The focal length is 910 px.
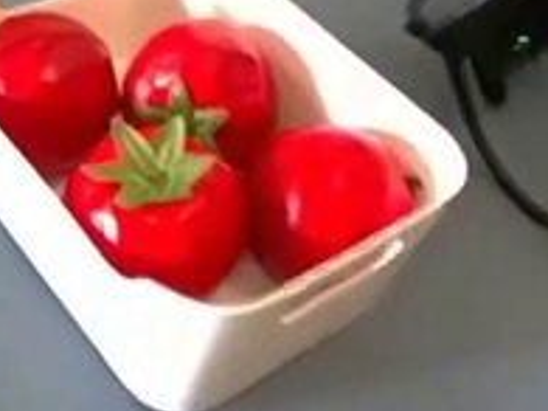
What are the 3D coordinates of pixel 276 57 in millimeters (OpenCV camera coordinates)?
(0, -64, 396)

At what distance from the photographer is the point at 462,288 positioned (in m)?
0.408

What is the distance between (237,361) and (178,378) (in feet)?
0.069

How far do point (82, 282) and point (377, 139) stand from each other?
5.00 inches

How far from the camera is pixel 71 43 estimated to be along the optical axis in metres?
0.365

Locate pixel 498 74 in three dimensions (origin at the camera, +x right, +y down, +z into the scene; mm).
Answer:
(115, -68, 481)

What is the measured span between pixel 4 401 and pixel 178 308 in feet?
0.287

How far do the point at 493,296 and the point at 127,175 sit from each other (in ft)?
0.596

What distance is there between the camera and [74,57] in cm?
36.2

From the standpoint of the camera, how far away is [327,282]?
31.6cm

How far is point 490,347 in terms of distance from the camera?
0.390 metres

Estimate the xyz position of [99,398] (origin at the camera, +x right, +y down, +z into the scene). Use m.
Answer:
(-0.064, 0.070, 0.329)

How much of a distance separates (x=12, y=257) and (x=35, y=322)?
0.107 ft

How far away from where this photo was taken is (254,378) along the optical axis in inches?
13.58

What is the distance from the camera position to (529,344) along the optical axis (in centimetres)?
39.5

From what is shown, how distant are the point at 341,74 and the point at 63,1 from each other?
130 millimetres

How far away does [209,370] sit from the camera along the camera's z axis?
0.304 metres

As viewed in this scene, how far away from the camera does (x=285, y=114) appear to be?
401mm
